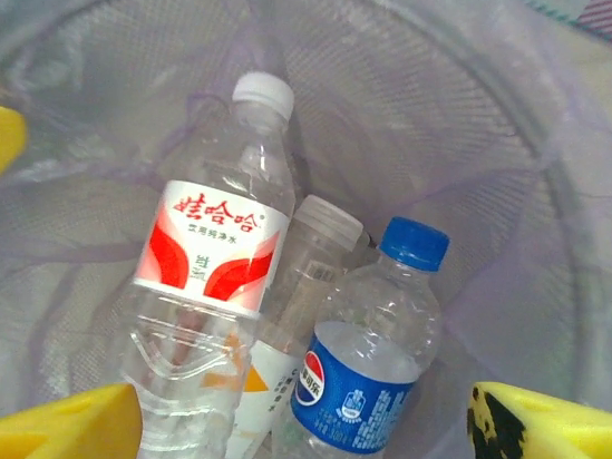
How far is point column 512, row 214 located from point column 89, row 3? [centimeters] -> 18 cm
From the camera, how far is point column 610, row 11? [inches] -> 18 in
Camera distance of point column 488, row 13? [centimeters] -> 14 cm
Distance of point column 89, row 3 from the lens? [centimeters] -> 17 cm
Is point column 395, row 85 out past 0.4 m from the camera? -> no
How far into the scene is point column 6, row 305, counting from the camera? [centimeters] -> 22 cm
